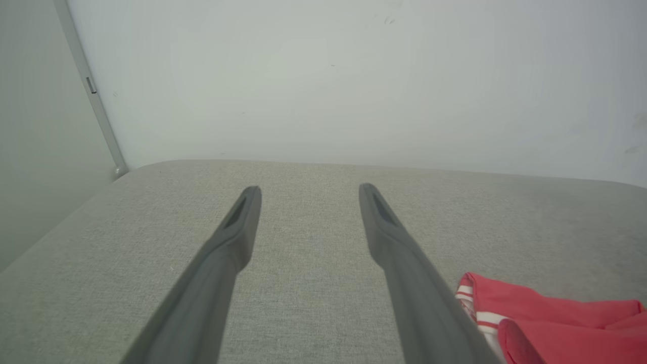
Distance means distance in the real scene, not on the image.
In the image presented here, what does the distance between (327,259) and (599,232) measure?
38.7 cm

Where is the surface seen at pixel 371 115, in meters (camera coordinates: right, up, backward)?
(0.120, 0.141, -0.604)

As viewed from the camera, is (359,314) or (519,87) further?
(519,87)

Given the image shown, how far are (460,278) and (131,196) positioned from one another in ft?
1.470

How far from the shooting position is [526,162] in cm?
66.2

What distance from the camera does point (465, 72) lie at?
1.801 feet

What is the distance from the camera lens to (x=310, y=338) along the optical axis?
0.657 feet

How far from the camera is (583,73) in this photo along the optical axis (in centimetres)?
54.1

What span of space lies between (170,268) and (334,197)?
0.220 meters

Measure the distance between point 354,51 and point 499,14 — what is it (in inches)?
11.89

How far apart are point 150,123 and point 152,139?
4.5 cm

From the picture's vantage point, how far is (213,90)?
1.912 ft

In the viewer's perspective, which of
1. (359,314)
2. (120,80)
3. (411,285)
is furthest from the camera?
(120,80)

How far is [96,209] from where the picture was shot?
0.341m

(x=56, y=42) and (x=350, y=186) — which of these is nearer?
(x=350, y=186)

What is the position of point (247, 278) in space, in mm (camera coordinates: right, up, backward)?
(-74, -104, -244)

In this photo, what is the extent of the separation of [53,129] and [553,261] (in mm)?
864

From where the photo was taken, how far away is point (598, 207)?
0.389 metres

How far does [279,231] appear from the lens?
0.303m

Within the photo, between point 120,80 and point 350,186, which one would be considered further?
point 120,80

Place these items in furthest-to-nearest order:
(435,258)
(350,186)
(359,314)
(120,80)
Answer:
1. (120,80)
2. (350,186)
3. (435,258)
4. (359,314)

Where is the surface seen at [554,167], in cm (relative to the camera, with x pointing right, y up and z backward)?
(64.8, 1.8, -66.9)

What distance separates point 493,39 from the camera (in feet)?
1.682
